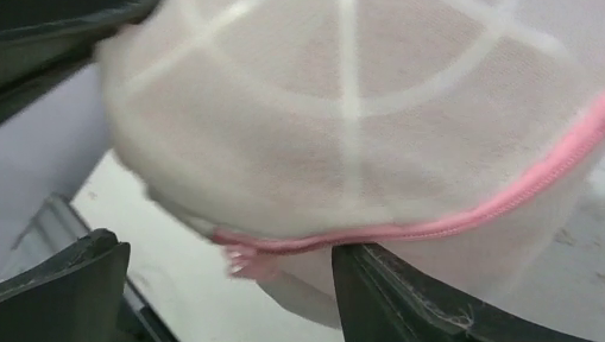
depth of the surface at (590, 204) relative to the surface at (550, 71), how much more
Use centimeters.
19.8
depth of the surface at (62, 195) relative to the surface at (500, 301), how much more
Use centimeters.
30.5
depth of the surface at (359, 215) relative to the surface at (50, 305), how much more
Use centimeters.
3.5
Depth reading at the surface at (219, 101) in centimeters?
12.6
Any idea how far the surface at (590, 204) is from the surface at (219, 101) in centimeters?
27.8
